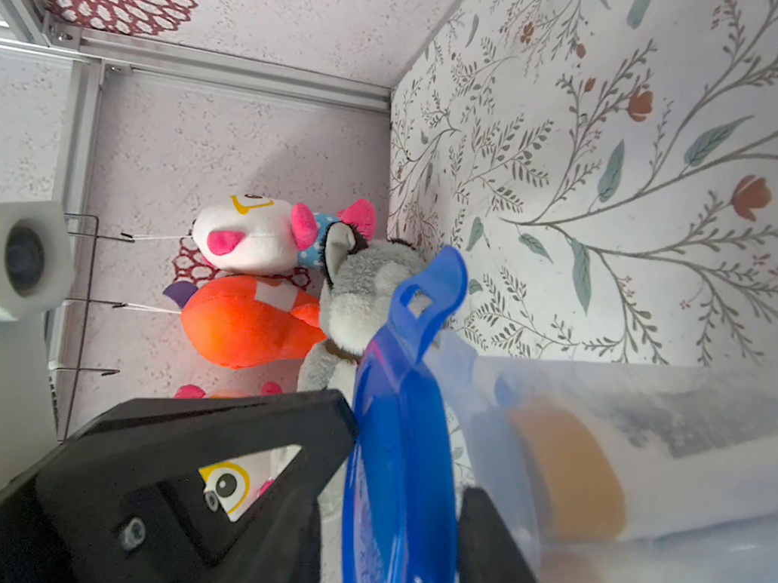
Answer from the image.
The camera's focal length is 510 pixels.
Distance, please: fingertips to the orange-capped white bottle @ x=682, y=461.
~7.7 centimetres.

